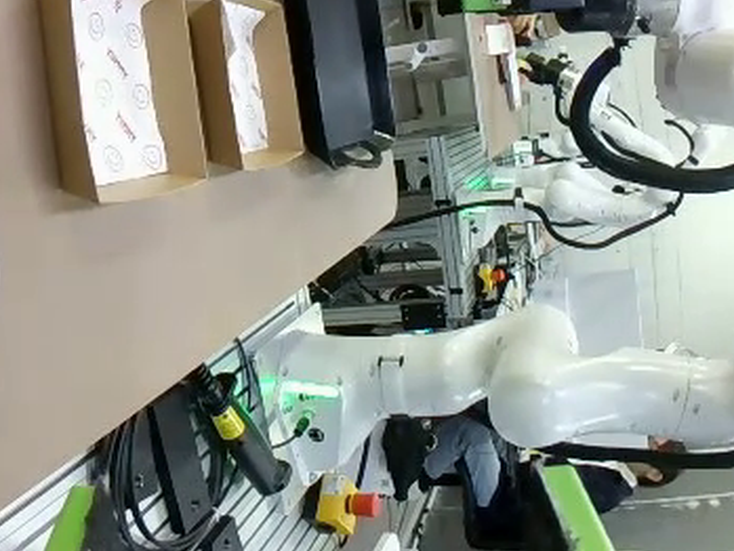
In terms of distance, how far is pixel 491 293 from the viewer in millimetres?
2840

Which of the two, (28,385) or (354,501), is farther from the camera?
(354,501)

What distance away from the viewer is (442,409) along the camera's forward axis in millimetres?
995

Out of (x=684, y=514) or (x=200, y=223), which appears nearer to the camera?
(x=200, y=223)

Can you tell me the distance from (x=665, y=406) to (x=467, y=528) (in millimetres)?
2551

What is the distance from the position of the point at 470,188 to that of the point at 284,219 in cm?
211.4

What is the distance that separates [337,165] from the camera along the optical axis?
82.3cm

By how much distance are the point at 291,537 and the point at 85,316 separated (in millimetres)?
687

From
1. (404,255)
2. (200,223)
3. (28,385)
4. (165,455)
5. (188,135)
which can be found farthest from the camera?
(404,255)

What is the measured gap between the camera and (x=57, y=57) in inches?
15.86

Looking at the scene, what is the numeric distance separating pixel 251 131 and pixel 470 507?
274.2cm

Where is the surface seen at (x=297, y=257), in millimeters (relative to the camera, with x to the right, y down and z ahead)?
(-69, -18, 758)

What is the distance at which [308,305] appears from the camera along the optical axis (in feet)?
3.779

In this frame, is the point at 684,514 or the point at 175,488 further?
the point at 684,514

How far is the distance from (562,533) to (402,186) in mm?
2524

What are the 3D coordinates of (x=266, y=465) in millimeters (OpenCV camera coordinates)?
(-119, 227, 884)

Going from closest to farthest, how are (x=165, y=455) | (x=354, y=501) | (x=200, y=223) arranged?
(x=200, y=223)
(x=165, y=455)
(x=354, y=501)

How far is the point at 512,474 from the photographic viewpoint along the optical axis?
2.945m

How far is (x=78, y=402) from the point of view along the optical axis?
1.399 feet

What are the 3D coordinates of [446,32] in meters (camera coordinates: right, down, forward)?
(0.278, -0.829, 2.508)

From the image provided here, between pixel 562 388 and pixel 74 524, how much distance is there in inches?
31.94

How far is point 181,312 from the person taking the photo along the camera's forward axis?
1.784ft

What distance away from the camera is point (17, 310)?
382 millimetres
